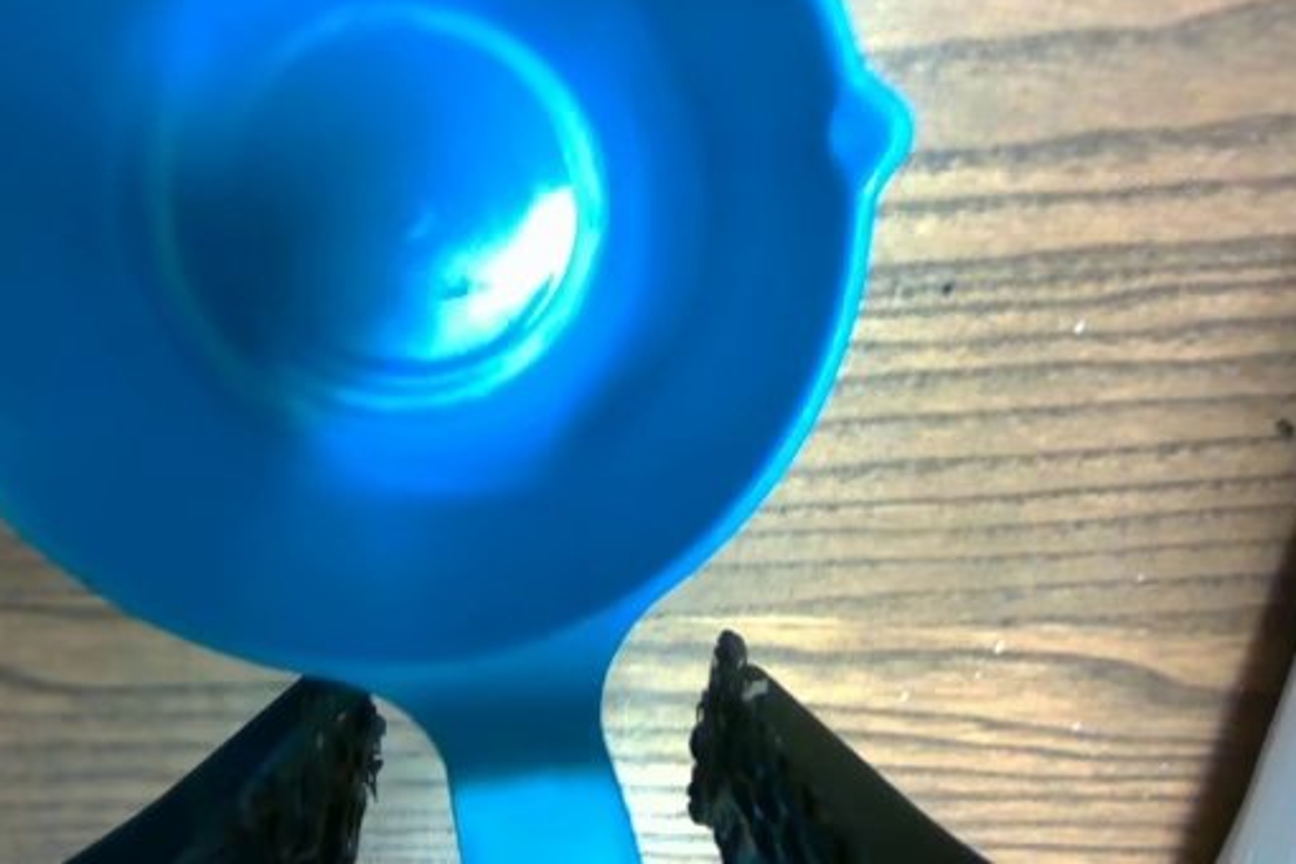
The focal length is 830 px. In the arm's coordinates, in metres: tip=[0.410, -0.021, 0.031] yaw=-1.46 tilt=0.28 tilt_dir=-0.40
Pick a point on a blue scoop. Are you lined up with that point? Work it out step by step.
Blue scoop: pixel (359, 237)
Where the gripper would land: (542, 699)
Offset right in the image ≈ -0.020 m
Offset up in the image ≈ 0.052 m
Image right, in the arm's axes = (cos(yaw), sin(yaw)) = (cos(-1.46), sin(-1.46)) = (0.111, -0.994)
Image up, in the arm's axes = (-sin(yaw), cos(yaw)) = (0.994, 0.111)
Move = offset right × image right + offset up × image up = -0.020 × (0.111, -0.994) + 0.052 × (0.994, 0.111) = (0.049, 0.026) m
Goal = tip + move = (0.410, -0.021) + (0.049, 0.026) = (0.459, 0.005) m
Distance to move = √(0.049² + 0.026²) = 0.055 m
Lined up (within 0.02 m)? 0.055 ≥ 0.02, so no
